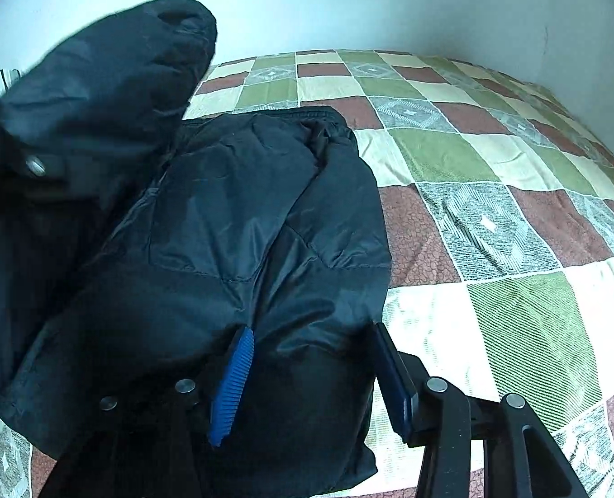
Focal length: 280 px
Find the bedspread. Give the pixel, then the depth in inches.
(512, 313), 5.2in
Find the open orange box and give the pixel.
Not in this picture
